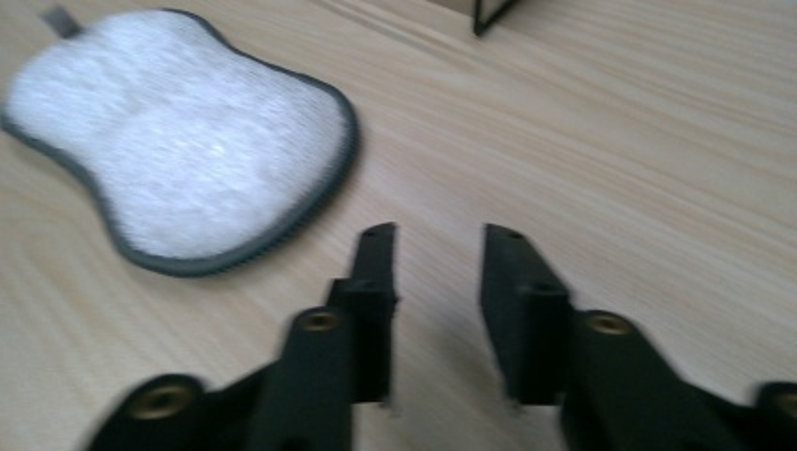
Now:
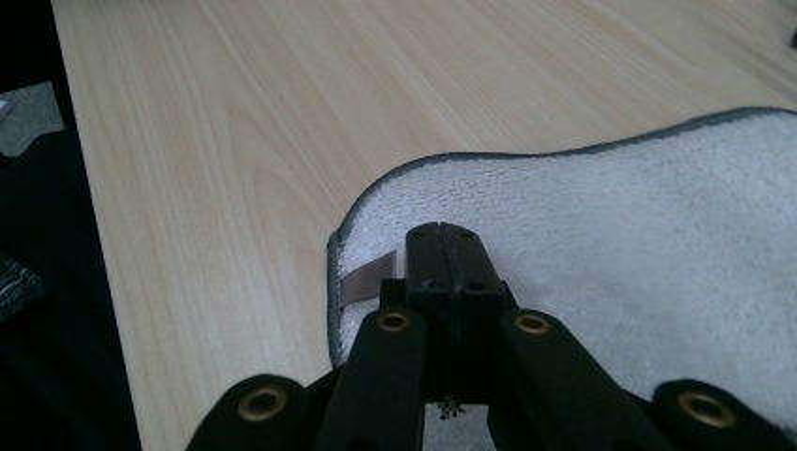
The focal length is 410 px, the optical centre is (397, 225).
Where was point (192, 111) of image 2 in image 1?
out of view
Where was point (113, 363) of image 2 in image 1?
out of view
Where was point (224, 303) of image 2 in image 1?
out of view
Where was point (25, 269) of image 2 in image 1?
out of view
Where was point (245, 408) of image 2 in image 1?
on the gripper
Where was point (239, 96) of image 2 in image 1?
out of view
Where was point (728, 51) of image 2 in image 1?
out of view
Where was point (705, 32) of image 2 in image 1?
out of view
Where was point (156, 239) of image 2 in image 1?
out of view
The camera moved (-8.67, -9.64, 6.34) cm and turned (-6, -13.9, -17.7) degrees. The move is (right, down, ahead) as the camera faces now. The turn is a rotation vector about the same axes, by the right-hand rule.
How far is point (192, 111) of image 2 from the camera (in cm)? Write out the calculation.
In image 1: out of view, so can't triangulate
Depth by eye ≈ 18.8 cm
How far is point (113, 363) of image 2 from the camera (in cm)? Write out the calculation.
In image 1: out of view, so can't triangulate
Depth by eye ≈ 21.3 cm
